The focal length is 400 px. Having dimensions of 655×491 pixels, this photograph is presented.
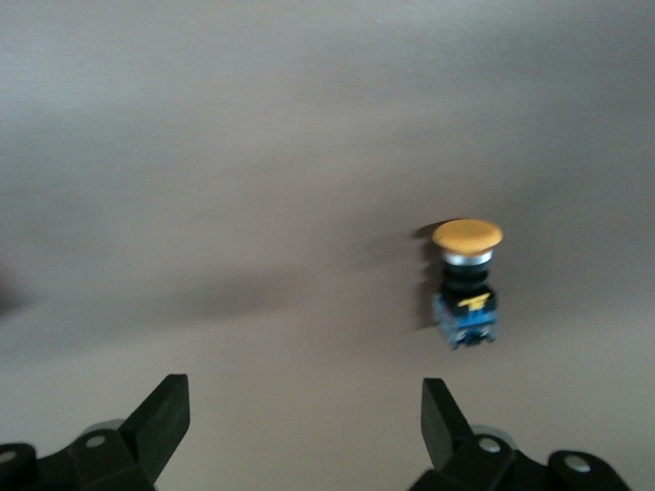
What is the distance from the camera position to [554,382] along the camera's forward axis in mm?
332

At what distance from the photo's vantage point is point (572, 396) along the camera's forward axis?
1.124 feet

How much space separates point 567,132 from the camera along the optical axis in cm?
24.3

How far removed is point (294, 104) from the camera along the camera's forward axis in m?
0.216

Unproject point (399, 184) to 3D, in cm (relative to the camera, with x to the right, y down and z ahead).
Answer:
(4.2, -4.0, 24.3)

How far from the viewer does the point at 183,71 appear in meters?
0.202

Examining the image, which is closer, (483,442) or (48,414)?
(483,442)

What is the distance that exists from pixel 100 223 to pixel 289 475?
0.253 meters

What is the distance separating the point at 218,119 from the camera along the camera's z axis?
0.702 ft

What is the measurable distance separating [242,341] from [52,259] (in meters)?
0.125

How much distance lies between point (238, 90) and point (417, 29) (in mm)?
100

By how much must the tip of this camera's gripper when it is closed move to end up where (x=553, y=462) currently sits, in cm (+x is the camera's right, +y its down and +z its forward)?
(6.5, -1.0, -6.8)

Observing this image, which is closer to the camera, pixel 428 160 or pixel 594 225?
pixel 428 160

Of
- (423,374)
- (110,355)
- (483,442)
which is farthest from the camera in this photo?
(423,374)

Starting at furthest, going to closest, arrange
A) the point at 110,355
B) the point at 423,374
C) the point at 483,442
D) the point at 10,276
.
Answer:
the point at 423,374 > the point at 110,355 > the point at 10,276 > the point at 483,442

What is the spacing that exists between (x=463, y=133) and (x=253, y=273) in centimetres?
15.5

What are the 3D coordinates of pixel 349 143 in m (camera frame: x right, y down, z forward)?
(0.011, -0.061, 0.228)

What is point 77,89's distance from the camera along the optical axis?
0.199 m

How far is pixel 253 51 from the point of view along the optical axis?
203 millimetres

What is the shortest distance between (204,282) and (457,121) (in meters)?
0.184

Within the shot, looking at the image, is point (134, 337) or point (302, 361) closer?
point (134, 337)

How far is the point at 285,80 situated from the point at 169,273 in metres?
0.135

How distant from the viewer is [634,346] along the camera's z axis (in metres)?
0.327

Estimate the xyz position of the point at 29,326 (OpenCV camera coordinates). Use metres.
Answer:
(-0.191, 0.049, 0.249)

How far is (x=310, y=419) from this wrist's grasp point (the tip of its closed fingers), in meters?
0.165

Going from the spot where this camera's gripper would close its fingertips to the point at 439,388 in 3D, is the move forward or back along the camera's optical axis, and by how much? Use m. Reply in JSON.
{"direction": "back", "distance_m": 0.026}

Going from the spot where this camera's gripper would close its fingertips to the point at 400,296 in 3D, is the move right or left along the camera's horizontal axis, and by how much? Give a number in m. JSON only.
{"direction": "right", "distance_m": 0.059}
